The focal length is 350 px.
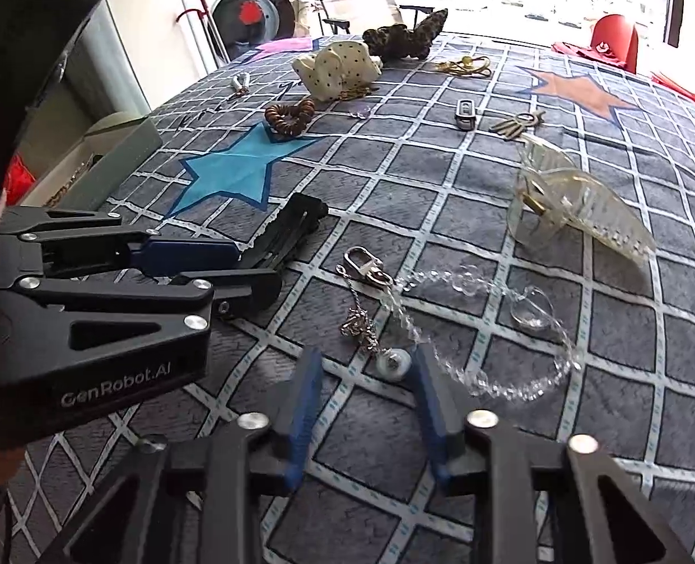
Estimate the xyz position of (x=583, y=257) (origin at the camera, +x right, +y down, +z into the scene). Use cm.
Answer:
(11.6, -1.1, 14.1)

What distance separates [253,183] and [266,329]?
0.118 m

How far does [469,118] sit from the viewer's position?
22.7 centimetres

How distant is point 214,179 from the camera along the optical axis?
0.241m

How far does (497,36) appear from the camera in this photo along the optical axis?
1.530 m

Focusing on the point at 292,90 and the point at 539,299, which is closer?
the point at 539,299

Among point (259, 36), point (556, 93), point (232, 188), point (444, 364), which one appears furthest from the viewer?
point (259, 36)

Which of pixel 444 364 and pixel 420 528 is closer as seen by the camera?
pixel 420 528

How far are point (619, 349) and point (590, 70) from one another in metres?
0.398

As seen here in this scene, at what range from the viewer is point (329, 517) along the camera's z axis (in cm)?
9.9

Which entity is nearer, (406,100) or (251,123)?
(406,100)

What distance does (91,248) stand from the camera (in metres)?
0.116

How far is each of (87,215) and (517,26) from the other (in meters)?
2.237

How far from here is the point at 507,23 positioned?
1.436 meters

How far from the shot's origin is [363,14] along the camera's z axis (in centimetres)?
131.6

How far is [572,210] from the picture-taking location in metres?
0.136

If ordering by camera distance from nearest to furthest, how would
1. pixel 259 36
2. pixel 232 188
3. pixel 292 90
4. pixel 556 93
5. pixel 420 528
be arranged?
pixel 420 528 < pixel 232 188 < pixel 556 93 < pixel 292 90 < pixel 259 36

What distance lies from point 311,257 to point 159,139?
27.2 cm

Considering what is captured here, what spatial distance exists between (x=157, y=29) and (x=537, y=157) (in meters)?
1.307

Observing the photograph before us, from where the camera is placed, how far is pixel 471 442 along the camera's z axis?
0.070 m

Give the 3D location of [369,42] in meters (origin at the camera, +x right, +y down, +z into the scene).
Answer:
(0.021, -0.268, 0.319)

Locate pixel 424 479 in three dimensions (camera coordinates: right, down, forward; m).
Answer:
(0.025, 0.068, 0.102)

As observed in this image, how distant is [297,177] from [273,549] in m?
0.206
